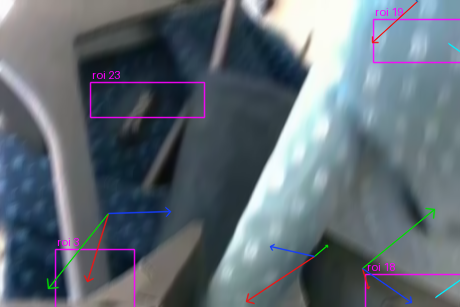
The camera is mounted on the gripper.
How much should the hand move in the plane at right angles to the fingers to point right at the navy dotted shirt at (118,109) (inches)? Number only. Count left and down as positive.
3.6, -0.9

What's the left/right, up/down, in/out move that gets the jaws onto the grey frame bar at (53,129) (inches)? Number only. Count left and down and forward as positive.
4.0, -0.9, 2.9

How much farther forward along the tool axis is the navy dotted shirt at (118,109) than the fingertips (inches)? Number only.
6.2

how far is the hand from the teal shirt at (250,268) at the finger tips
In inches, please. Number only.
1.2

